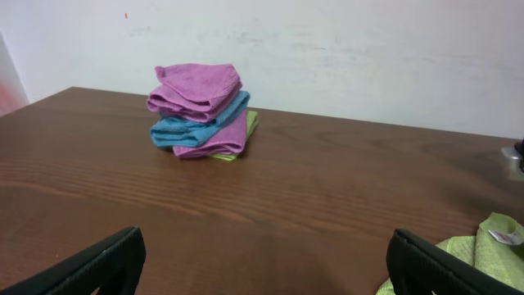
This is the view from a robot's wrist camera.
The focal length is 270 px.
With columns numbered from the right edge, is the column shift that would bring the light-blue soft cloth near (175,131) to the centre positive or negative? negative
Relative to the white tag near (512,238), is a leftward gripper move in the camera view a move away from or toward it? away from
